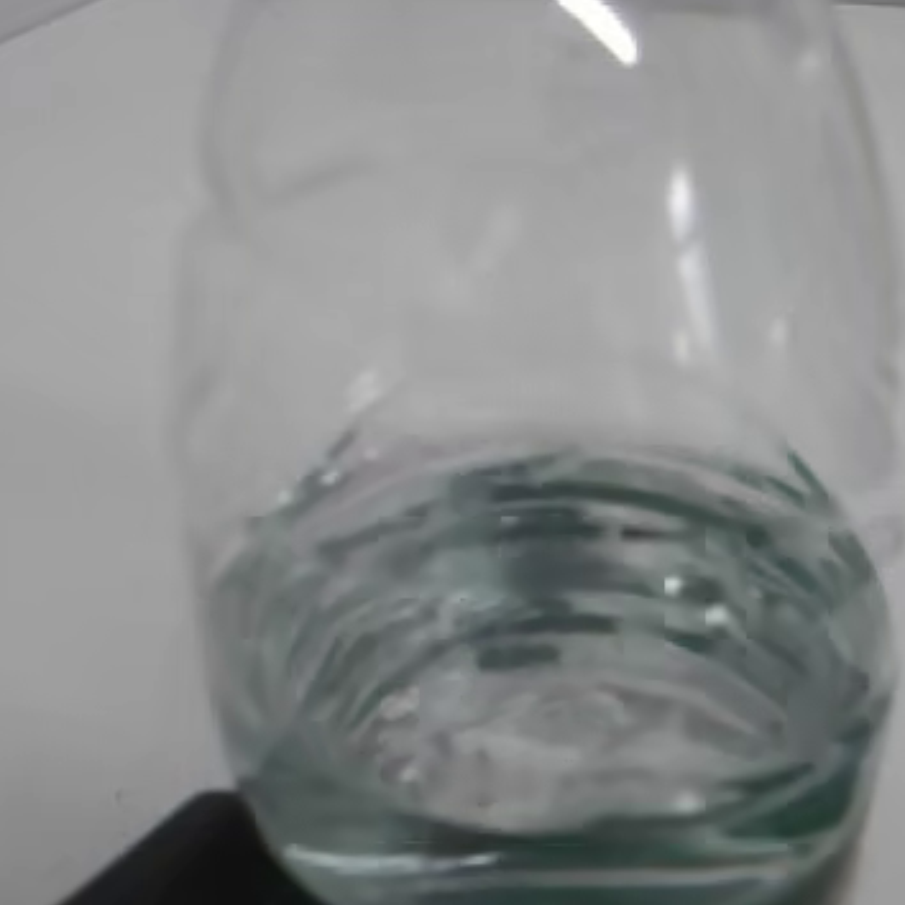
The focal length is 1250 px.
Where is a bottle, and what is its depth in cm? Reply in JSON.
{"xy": [535, 415], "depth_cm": 30.9}
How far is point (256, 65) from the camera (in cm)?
51.7
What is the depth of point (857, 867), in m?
0.200
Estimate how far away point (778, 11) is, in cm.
59.5
